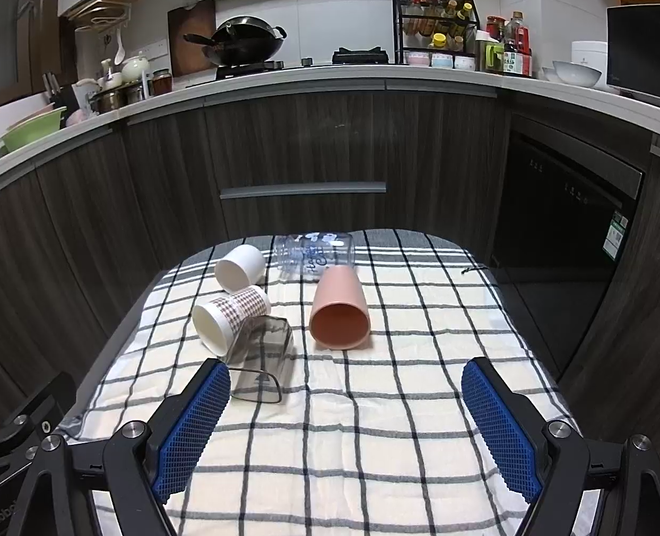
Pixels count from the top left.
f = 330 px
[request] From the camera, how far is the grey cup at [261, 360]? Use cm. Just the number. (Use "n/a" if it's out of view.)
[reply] 39.7
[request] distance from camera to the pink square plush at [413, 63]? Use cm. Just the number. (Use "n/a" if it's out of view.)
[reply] n/a
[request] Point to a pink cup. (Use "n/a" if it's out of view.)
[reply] [339, 315]
